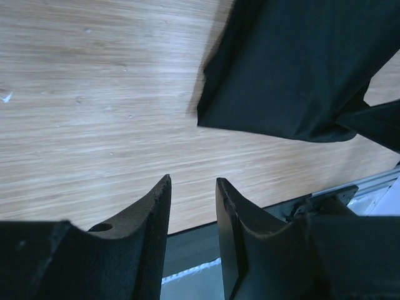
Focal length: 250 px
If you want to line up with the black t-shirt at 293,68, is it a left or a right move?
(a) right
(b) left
(a) right
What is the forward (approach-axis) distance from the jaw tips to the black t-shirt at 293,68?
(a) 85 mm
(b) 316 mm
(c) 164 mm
(c) 164 mm
